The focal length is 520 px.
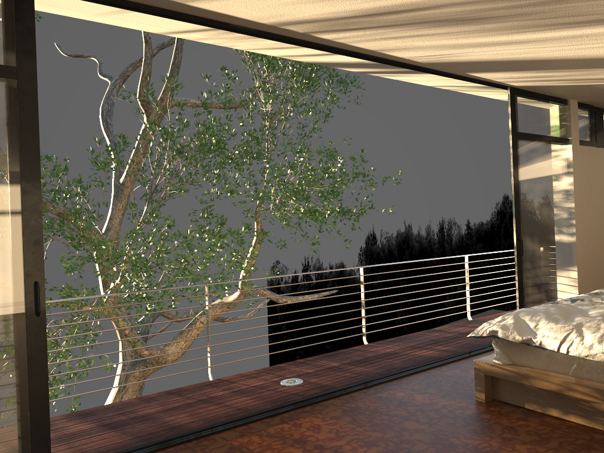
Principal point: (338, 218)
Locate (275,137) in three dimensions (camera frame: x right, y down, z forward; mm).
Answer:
(-1014, -1311, 8441)

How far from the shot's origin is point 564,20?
2.75m

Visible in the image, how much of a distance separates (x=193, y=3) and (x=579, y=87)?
363 cm

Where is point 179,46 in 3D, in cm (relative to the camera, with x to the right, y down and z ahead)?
(-338, -366, 1111)

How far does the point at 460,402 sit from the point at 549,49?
7.88 ft

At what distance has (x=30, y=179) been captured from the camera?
255 centimetres

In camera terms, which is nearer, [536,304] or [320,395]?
[320,395]

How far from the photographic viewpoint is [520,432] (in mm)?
2951

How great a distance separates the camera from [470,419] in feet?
10.4

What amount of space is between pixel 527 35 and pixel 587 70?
1.26 metres

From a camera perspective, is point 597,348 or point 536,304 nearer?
point 597,348

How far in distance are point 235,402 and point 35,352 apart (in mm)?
1453

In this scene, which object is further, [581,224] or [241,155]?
[241,155]

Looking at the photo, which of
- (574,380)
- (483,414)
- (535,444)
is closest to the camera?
(535,444)

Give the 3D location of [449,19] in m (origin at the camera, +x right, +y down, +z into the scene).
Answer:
(0.61, -1.09, 2.85)

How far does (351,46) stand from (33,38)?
1985mm

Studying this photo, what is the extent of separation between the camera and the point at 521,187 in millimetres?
5146

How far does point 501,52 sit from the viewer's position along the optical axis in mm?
3583

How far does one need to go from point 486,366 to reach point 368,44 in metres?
2.31

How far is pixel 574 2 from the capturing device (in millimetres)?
2442

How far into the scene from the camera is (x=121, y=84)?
44.7 ft

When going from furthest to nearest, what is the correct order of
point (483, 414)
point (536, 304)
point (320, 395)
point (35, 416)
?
point (536, 304) → point (320, 395) → point (483, 414) → point (35, 416)

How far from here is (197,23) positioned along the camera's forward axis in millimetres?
3194
